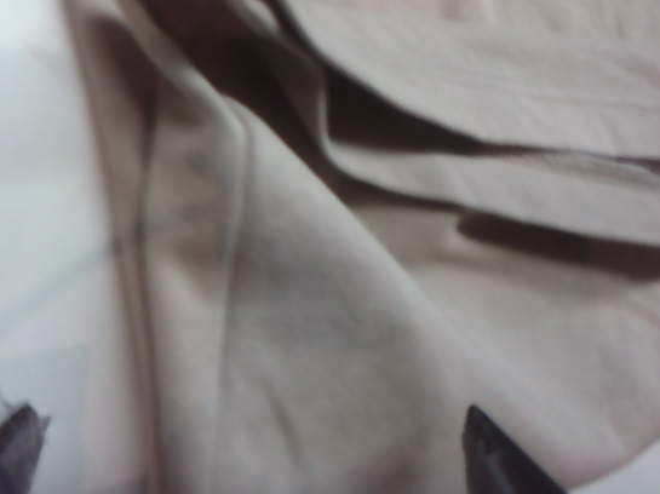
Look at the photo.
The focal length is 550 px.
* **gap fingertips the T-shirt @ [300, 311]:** 0.032 meters
